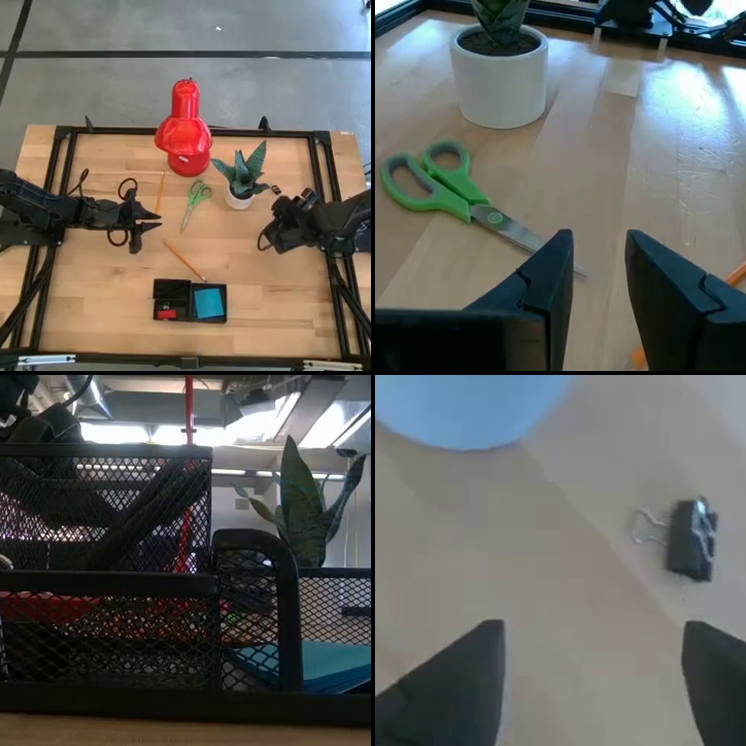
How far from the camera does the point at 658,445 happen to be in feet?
0.767

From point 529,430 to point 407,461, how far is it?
0.053 m

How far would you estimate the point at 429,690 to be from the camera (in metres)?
0.069

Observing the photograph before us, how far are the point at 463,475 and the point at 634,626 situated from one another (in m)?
0.092

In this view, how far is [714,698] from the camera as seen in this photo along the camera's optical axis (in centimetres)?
8.9

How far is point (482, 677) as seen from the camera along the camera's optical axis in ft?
0.249

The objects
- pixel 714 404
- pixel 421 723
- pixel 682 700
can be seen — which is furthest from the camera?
pixel 714 404

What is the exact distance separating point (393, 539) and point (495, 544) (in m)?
0.038

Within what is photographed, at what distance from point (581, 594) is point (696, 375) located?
0.137m

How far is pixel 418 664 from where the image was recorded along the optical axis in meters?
0.171

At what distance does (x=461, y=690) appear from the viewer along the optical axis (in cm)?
6.9

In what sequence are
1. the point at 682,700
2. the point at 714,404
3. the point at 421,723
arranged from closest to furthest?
the point at 421,723 < the point at 682,700 < the point at 714,404

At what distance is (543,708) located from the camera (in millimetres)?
182

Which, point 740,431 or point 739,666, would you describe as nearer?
point 739,666

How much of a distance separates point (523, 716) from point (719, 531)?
12.5 cm

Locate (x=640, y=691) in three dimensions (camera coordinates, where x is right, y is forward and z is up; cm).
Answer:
(3.2, 19.7, -5.3)

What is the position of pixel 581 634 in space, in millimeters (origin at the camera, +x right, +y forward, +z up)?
(8, 195, -29)

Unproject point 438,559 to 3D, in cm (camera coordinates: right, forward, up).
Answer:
(-4.6, 18.4, 0.0)

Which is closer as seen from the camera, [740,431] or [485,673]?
[485,673]

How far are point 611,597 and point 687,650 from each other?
0.101 metres

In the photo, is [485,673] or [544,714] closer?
[485,673]

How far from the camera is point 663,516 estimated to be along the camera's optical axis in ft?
0.733

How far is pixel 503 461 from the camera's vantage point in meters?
0.204
